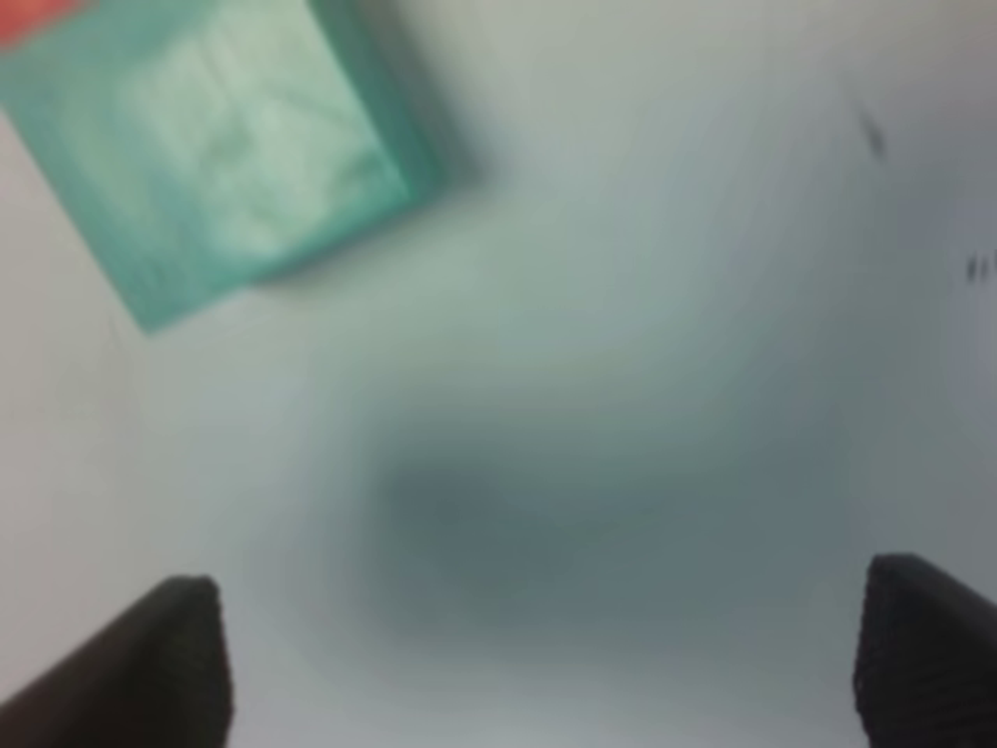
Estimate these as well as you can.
how far r the fingers from the teal cube near (218, 139)
Report lengths in centimeters. No need to be exact. -> 8 cm
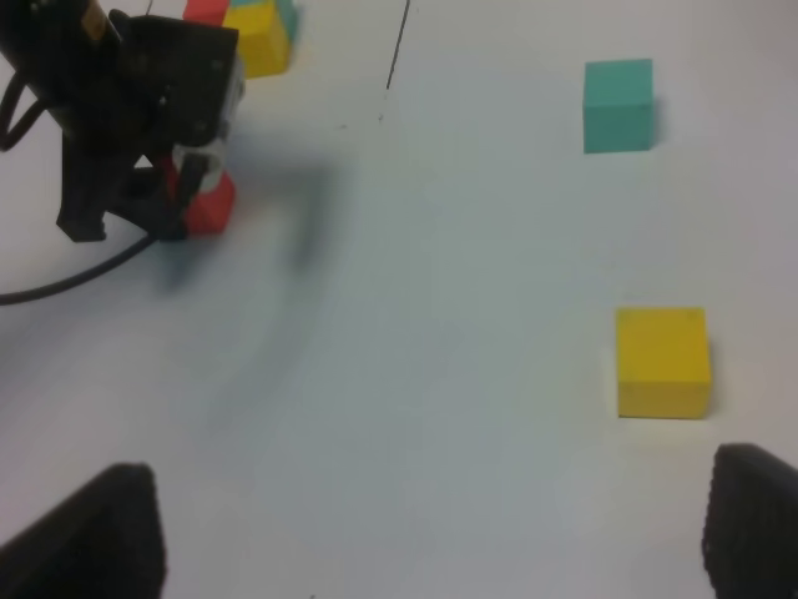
how far r the fingers from the yellow cube near (662, 363)
Report lengths in centimeters. No need to be exact. -> 24 cm
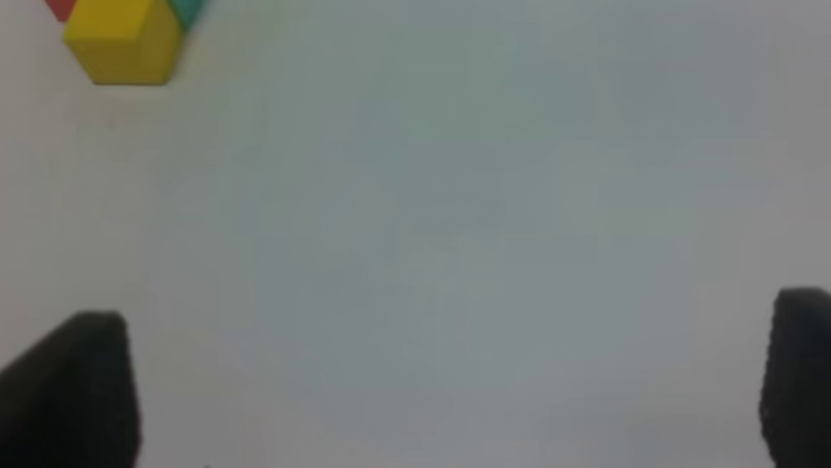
how far r the fingers from the yellow block near (120, 30)
Report lengths in centimeters. No need to be exact. -> 33 cm
